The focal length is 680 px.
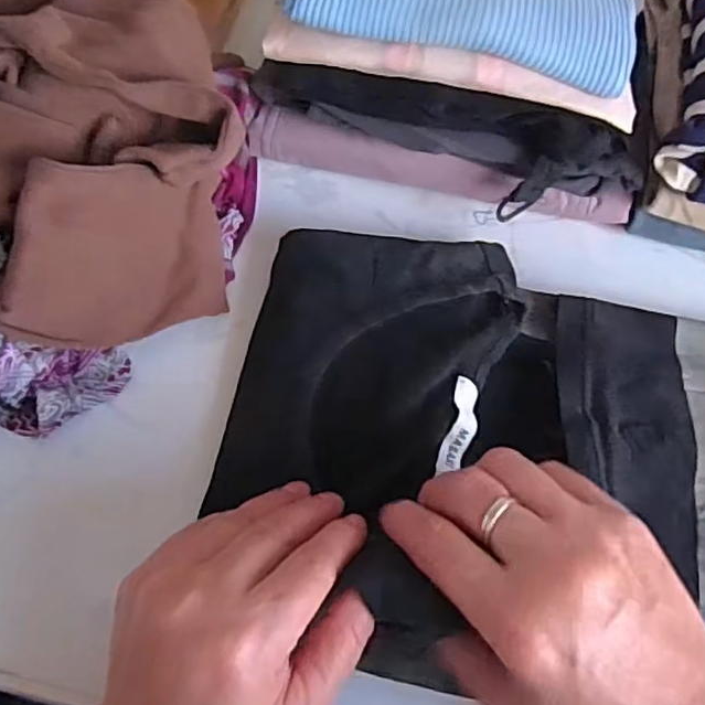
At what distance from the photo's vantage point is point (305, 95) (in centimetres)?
40.2

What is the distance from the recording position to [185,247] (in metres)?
0.382

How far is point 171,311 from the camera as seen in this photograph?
1.247 ft

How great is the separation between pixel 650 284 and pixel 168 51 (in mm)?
315

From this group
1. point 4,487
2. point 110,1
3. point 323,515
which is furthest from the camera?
point 110,1

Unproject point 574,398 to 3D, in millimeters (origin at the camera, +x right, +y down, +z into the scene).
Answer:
(111, 22, 355)

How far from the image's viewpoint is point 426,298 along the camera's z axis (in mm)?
385

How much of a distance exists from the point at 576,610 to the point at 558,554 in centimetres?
1.8

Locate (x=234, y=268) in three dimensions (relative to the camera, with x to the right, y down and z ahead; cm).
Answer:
(-7.2, -5.1, 40.5)

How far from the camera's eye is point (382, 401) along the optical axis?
35.3 cm

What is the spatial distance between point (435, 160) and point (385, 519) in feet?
0.762

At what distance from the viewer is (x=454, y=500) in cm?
26.9

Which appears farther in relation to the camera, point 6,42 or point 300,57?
point 300,57

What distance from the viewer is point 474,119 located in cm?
38.9

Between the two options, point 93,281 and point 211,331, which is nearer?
point 93,281

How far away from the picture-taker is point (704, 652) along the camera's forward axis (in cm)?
24.9

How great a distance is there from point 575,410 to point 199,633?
21.2 cm

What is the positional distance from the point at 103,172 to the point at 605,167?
28.2cm

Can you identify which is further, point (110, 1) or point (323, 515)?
point (110, 1)

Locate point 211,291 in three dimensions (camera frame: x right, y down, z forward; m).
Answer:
(-0.082, -0.036, 0.387)

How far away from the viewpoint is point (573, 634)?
234 millimetres

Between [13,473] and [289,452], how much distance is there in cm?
13.7

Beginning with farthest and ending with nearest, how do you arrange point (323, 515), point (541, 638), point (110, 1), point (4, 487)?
point (110, 1), point (4, 487), point (323, 515), point (541, 638)
